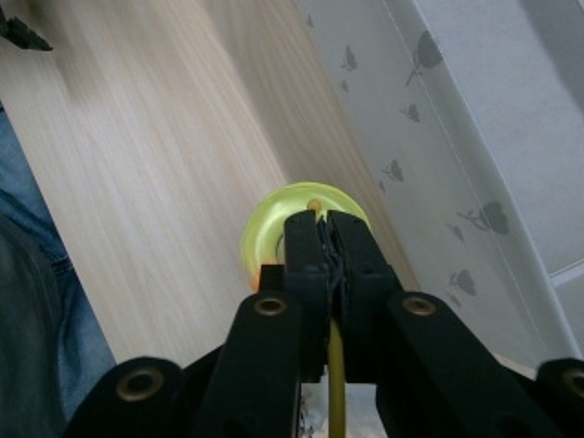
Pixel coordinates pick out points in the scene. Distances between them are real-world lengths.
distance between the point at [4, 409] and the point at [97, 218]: 0.205 m
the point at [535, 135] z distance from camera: 0.398 m
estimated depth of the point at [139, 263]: 0.389 m
